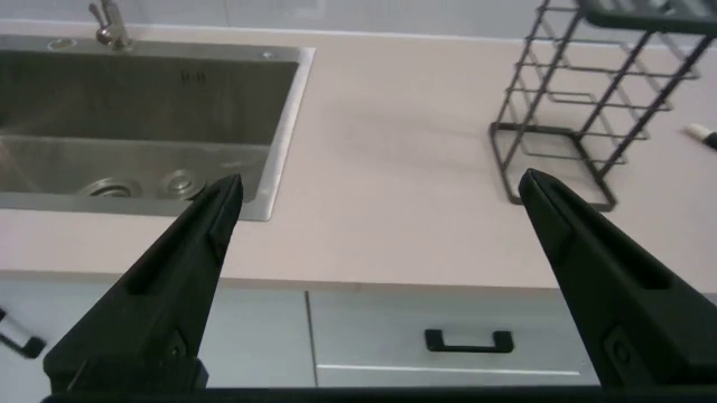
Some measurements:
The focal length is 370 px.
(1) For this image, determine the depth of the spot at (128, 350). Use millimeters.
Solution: That's 65 mm.
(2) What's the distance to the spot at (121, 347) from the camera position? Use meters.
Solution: It's roughly 0.066 m from the lens.
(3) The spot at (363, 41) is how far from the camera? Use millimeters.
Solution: Its depth is about 715 mm.
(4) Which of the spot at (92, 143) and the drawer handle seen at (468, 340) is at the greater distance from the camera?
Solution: The spot at (92, 143) is the more distant one.
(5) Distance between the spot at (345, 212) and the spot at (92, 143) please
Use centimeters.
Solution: It's about 59.5 cm.
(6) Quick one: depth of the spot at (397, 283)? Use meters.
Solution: Roughly 0.329 m.
